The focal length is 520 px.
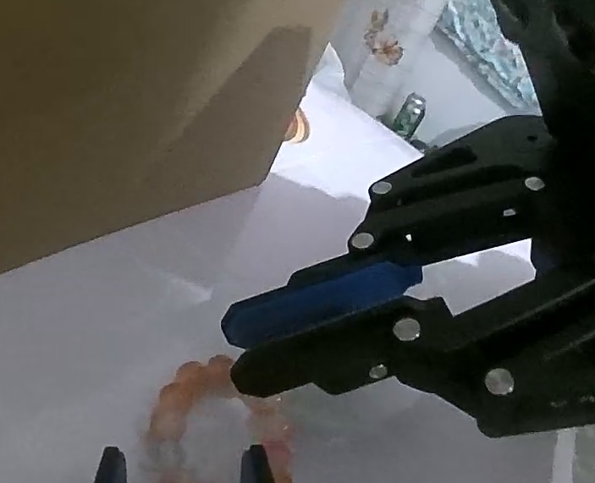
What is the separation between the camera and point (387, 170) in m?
0.330

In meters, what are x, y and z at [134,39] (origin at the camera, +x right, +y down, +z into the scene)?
(-0.041, -0.057, 0.131)

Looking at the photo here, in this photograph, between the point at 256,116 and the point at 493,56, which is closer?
the point at 256,116

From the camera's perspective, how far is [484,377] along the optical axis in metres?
0.096

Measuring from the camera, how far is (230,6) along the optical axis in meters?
0.149

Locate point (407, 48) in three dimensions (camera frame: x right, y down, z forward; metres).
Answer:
(0.350, -0.588, 1.489)

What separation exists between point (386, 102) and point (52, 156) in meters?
1.576

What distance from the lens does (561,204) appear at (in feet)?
0.396

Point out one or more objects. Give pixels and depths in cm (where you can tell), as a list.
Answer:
- white bench (13, 339): 13.7 cm
- bead bracelet (175, 424)

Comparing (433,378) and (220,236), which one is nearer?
(433,378)

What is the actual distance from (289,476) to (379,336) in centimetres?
6.3

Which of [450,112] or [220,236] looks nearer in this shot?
[220,236]

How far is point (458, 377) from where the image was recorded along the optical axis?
10.0 cm

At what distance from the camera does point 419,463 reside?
6.66 inches

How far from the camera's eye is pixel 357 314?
115 mm

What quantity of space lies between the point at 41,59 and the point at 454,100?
1.663 m

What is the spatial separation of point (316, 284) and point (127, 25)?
0.084m

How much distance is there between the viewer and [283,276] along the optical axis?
0.209 metres
